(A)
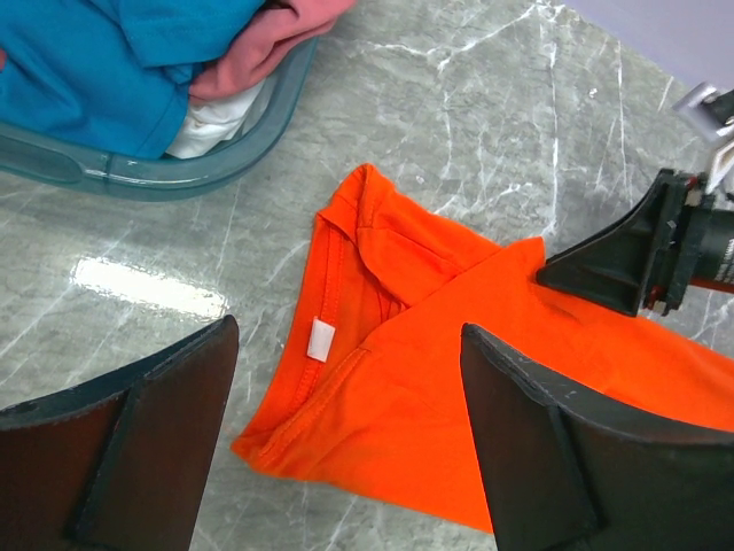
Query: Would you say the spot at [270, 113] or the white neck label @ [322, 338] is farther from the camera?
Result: white neck label @ [322, 338]
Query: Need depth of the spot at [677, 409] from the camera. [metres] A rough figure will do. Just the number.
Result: 0.45
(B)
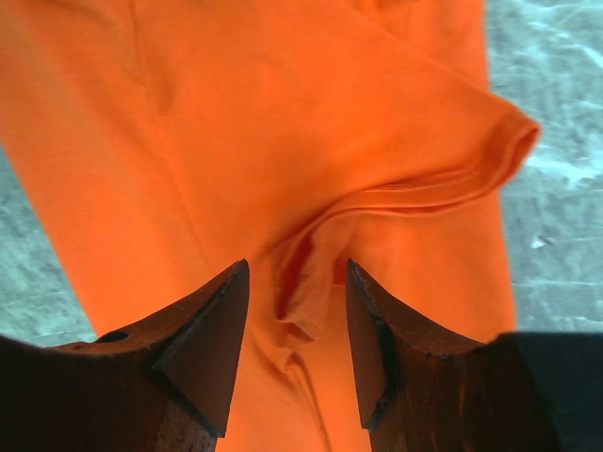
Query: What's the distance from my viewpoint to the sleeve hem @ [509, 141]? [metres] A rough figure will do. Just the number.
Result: 0.16
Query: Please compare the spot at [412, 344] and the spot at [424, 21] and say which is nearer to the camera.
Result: spot at [412, 344]
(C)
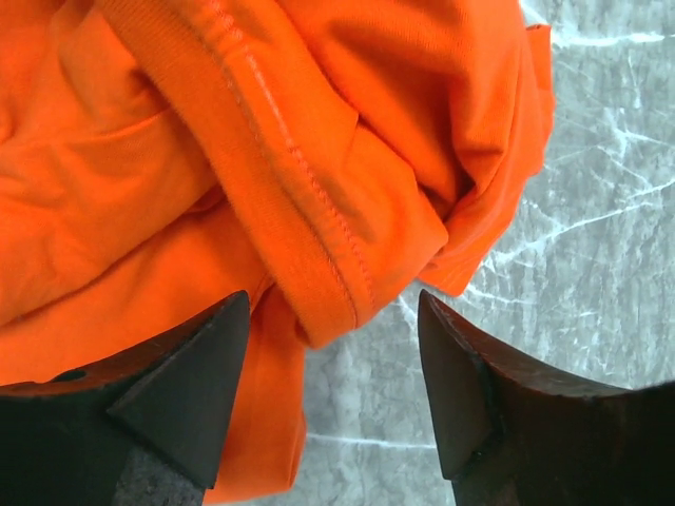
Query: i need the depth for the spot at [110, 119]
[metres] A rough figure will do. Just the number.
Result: 0.11
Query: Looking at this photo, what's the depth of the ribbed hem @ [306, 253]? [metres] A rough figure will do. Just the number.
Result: 0.12
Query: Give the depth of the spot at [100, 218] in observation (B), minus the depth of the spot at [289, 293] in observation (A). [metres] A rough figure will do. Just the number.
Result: -0.14
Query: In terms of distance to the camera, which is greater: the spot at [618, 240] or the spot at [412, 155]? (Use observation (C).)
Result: spot at [618, 240]
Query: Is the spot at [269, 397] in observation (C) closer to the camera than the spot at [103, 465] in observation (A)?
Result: no
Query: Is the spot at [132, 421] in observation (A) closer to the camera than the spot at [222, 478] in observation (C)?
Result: yes
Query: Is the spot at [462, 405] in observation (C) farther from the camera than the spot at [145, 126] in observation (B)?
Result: no
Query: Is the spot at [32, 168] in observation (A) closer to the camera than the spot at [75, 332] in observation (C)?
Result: no
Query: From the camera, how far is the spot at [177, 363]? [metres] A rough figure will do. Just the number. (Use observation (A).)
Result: 0.10
